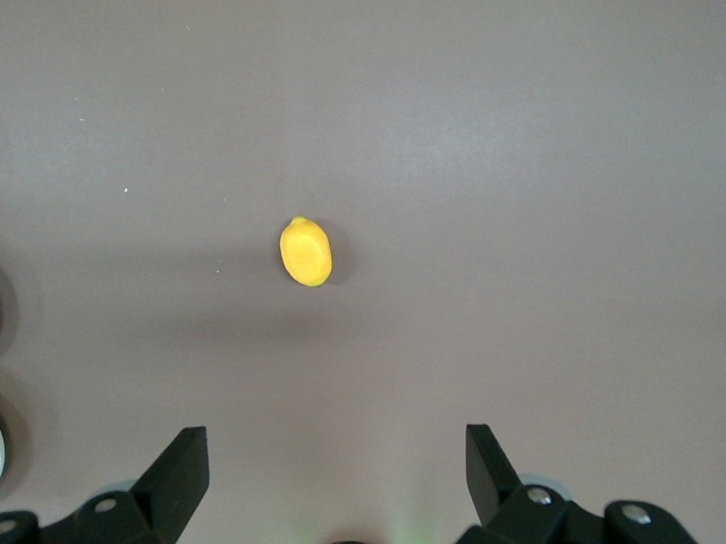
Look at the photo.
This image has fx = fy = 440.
The lemon at column 305, row 252 is how far from the point at column 289, row 312? Roughly is fine.
=> 110 mm
The point at column 244, row 75 is how far from the point at column 644, row 451? Roughly is fine.
=> 775 mm
The point at column 219, row 71 is how far from the point at column 121, row 487? Roughly is fine.
=> 629 mm
The point at column 630, row 122 is how far from the point at column 550, row 317? Roughly is fine.
=> 273 mm
Between the point at column 644, row 451 and the lemon at column 305, row 252, which is nearer the lens?
=> The lemon at column 305, row 252
Give me the depth of the point at column 244, row 75. Roughly is fine.
=> 552 mm
Give me the depth of the point at column 550, row 317. Roughly is fine.
=> 609 mm
Depth reading at the point at column 121, row 487? Roughly is fine.
=> 671 mm
